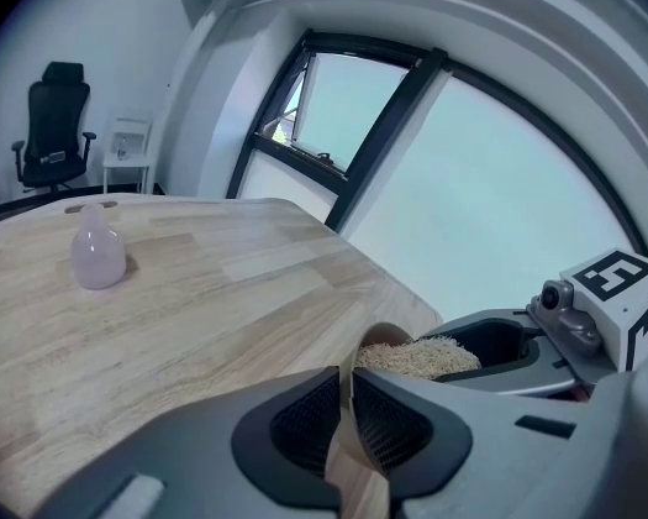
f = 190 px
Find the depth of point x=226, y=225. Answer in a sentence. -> Looking through the camera, point x=226, y=225 is about 16.4 inches away.
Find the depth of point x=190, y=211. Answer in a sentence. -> Looking through the camera, point x=190, y=211 is about 15.5 inches away.
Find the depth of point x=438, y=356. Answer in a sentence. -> Looking through the camera, point x=438, y=356 is about 3.9 inches away.
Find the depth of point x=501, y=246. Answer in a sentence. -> Looking through the camera, point x=501, y=246 is about 25.9 inches away.
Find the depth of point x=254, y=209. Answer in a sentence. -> Looking through the camera, point x=254, y=209 is about 22.4 inches away.
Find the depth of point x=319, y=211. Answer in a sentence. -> Looking through the camera, point x=319, y=211 is about 44.2 inches away.
